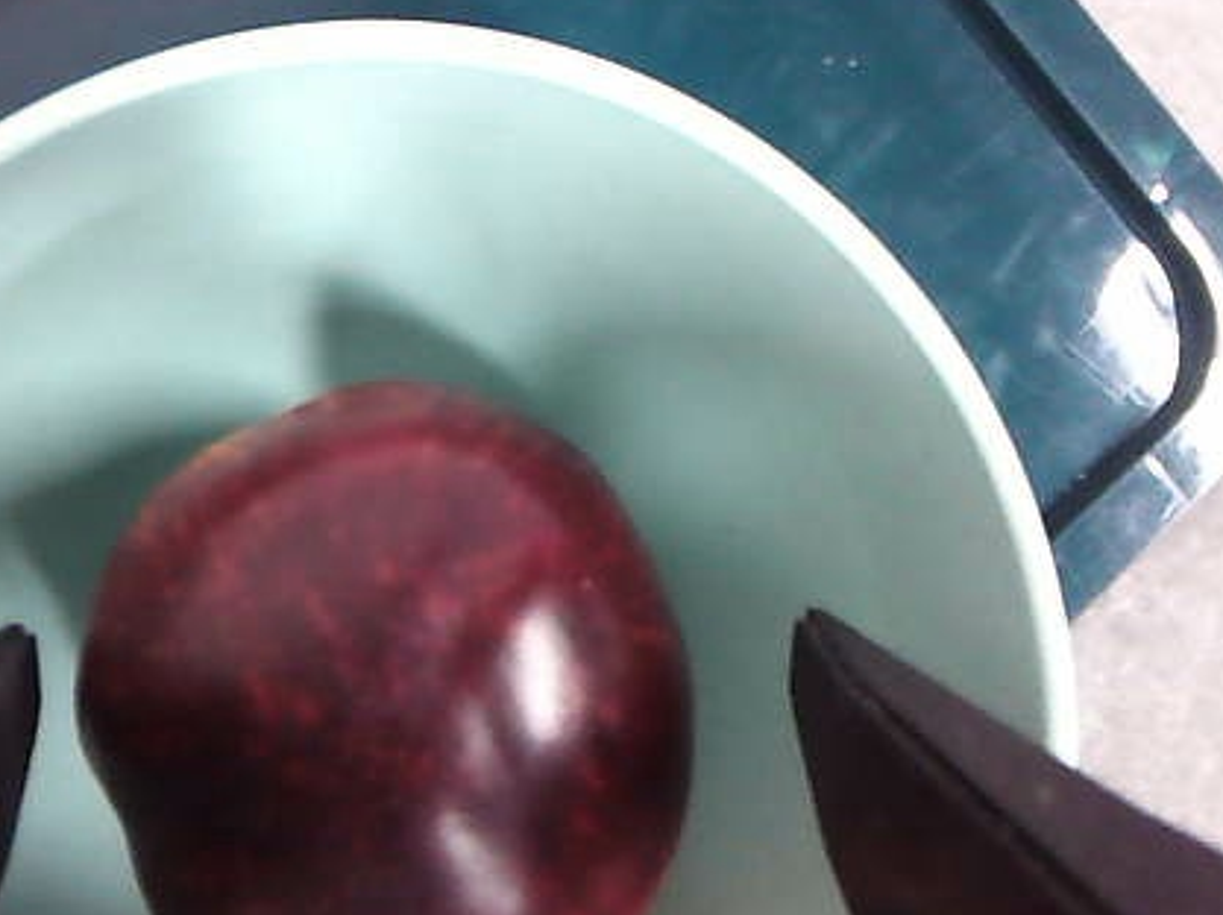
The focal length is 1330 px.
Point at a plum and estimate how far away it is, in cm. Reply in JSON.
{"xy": [388, 699], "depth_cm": 10.8}
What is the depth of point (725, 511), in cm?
15.1
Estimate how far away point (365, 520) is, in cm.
11.7
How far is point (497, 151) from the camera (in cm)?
14.0
